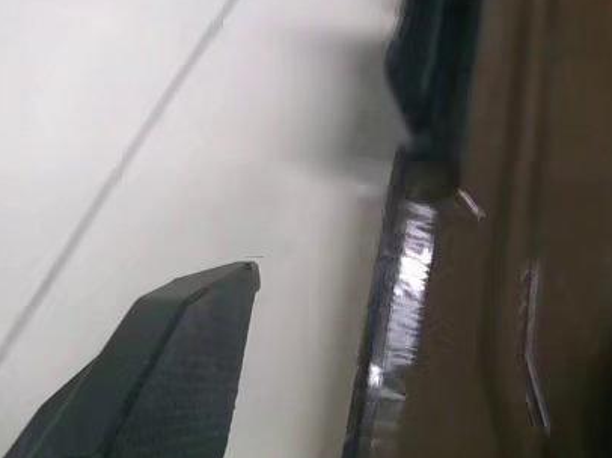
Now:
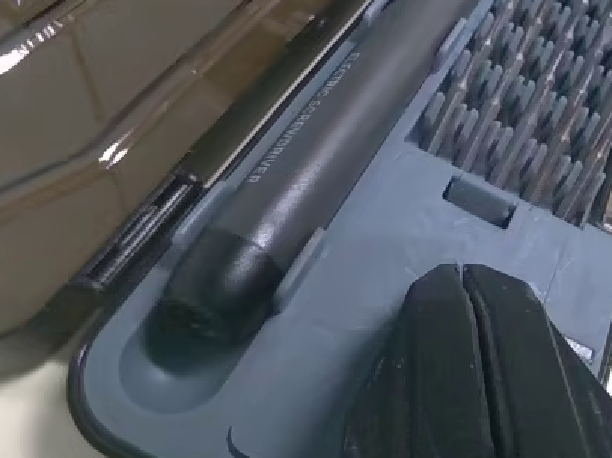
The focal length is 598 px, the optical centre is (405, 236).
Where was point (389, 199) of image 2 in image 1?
out of view
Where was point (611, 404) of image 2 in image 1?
on the gripper
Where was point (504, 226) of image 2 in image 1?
out of view
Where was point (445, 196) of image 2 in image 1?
out of view
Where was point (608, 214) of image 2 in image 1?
out of view
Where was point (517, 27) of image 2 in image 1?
out of view
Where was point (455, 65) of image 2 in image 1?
out of view
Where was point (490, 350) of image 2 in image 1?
on the gripper
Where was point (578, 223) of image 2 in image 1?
out of view
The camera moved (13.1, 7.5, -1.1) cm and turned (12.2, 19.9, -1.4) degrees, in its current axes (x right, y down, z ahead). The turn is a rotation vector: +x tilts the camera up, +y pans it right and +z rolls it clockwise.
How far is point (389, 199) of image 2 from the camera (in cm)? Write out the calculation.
Same point in image 1: out of view, so can't triangulate
Estimated depth ≈ 11.2 cm
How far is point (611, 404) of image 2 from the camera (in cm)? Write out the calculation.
Same point in image 1: it moves with the camera, so can't triangulate
Estimated depth ≈ 6.6 cm
